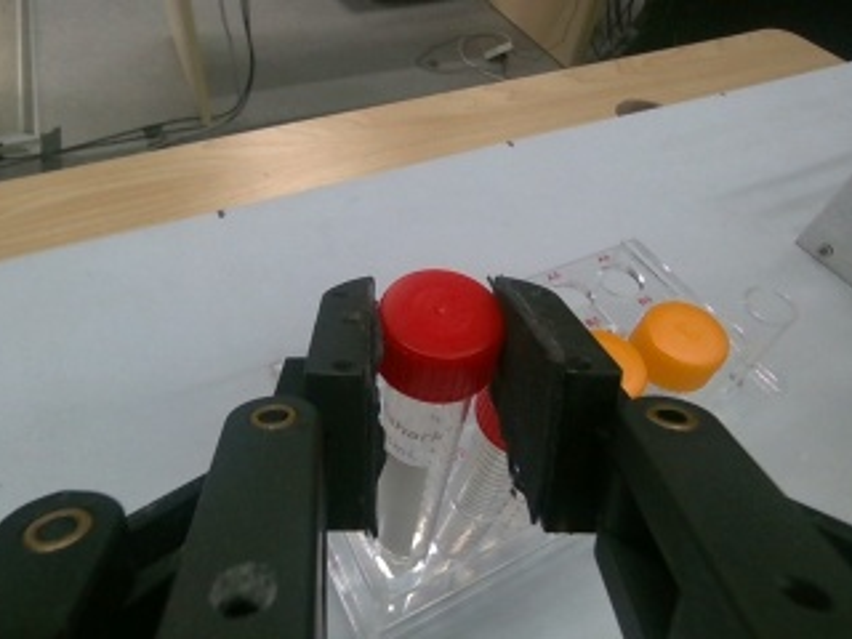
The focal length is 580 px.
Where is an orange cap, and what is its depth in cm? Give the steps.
Pixel: (680, 339)
Edges: (647, 313), (709, 375)
Size in pixels = √((709 − 647)² + (375 − 313)²) = 88 px
Physical size ≈ 2.0 cm
Depth = focal length × physical size / size in pixels = 580 × 2.0 / 88 = 13.2 cm
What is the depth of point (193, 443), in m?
0.24
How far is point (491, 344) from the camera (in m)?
0.10
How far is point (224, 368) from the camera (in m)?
0.27
